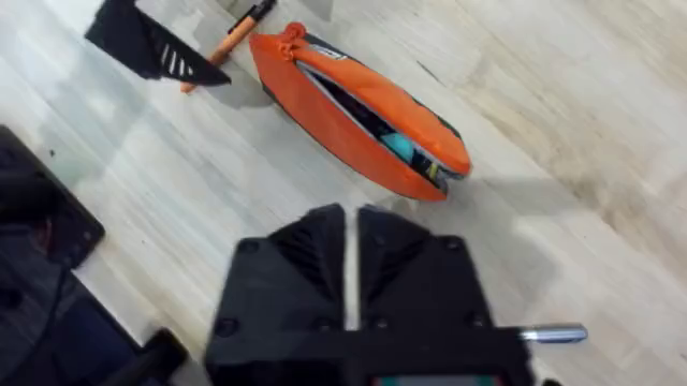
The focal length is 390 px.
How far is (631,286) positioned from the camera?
36.6 cm

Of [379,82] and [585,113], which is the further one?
[585,113]

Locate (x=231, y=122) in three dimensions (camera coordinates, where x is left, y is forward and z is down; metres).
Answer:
(0.129, 0.433, -0.071)

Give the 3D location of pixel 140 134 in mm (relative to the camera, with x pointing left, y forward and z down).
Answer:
(240, 453, -61)

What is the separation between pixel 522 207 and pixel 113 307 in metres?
0.471

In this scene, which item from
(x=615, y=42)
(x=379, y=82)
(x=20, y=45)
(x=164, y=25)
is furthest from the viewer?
(x=20, y=45)

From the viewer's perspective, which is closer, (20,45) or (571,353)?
(571,353)

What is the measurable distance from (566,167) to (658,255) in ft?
0.374

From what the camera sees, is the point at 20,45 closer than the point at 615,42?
No

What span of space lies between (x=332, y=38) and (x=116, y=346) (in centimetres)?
42.7

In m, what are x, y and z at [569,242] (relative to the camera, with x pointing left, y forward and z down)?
(-0.211, 0.374, 0.053)

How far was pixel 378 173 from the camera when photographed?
0.351m

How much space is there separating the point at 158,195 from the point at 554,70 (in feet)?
1.438

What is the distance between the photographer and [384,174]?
1.134ft

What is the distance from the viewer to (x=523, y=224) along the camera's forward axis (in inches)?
15.02

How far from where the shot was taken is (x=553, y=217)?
14.81 inches

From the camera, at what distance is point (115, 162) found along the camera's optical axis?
0.460 m

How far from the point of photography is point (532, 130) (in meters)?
0.378

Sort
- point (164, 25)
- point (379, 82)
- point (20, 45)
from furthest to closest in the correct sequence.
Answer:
point (20, 45) > point (164, 25) > point (379, 82)

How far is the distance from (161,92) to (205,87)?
2.16 inches

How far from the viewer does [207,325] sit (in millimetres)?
443

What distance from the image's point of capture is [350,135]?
0.339m

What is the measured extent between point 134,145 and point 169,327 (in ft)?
0.705
